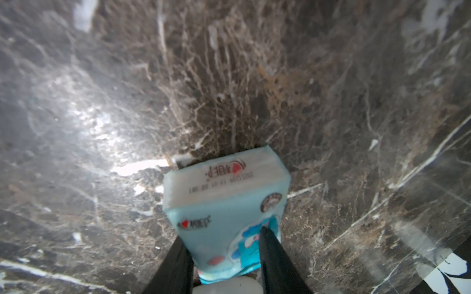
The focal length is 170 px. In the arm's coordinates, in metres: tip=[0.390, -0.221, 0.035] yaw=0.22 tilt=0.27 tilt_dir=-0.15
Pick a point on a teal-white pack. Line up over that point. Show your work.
Teal-white pack: pixel (224, 196)
Spot straight below the gripper: (231, 236)
Offset right in the image ≈ -0.005 m
Offset up in the image ≈ 0.039 m
Image right, in the arm's axes = (cos(yaw), sin(yaw)) = (cos(0.22), sin(0.22)) = (0.976, 0.218)
Image up, in the arm's axes = (-sin(yaw), cos(yaw)) = (-0.218, 0.976)
Move = offset right × image right + offset up × image up = -0.005 × (0.976, 0.218) + 0.039 × (-0.218, 0.976) = (-0.013, 0.037) m
New position = tip + move = (0.390, -0.221) + (-0.013, 0.037) = (0.377, -0.184) m
Distance to move = √((-0.013)² + 0.037²) = 0.039 m
Lined up already (within 0.02 m)? 0.039 ≥ 0.02, so no
